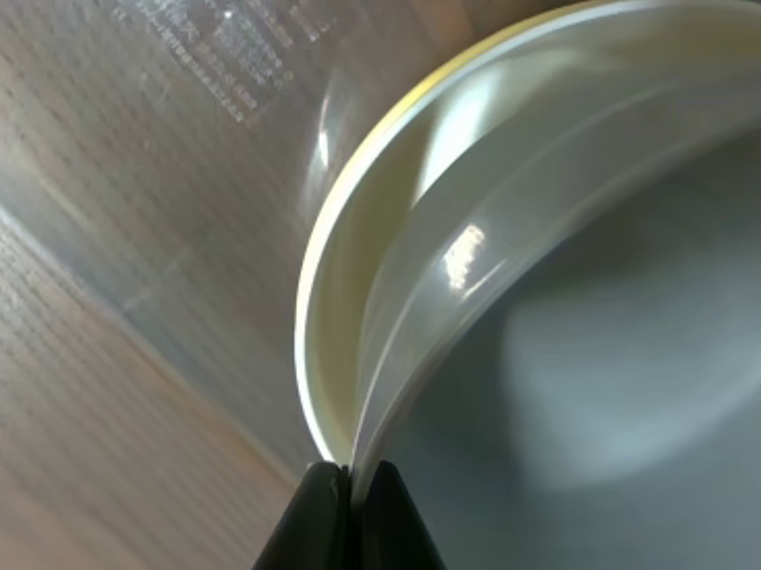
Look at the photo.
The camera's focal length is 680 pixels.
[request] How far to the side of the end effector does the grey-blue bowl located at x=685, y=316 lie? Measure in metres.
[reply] Right by 0.076 m.
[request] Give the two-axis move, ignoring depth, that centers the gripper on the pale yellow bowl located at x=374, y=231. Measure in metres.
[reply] Right by 0.006 m / up by 0.010 m.
